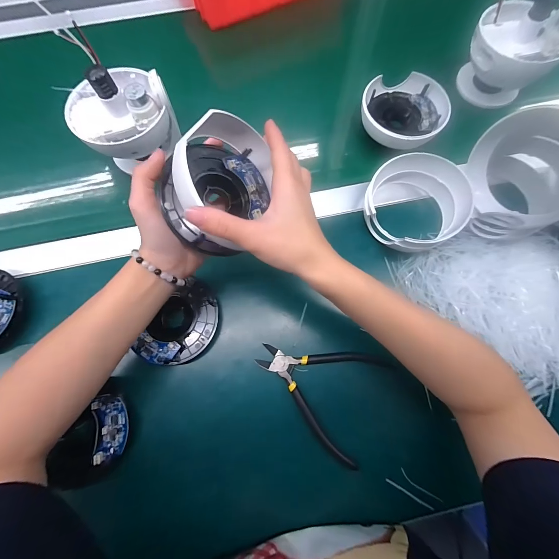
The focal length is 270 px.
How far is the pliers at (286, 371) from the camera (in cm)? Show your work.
Edge pixels: (263, 343), (356, 470)
True size across the view ≈ 17.7 cm
Size in the image = √((356 - 263)² + (470 - 343)²) = 157 px
Depth = focal length × true size / size in the image = 270 × 17.7 / 157 = 30.4 cm
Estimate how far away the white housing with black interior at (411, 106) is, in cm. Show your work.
Edge pixels: (361, 111), (451, 111)
True size across the view ≈ 13.2 cm
Size in the image = 451 - 361 = 90 px
Depth = focal length × true size / size in the image = 270 × 13.2 / 90 = 39.6 cm
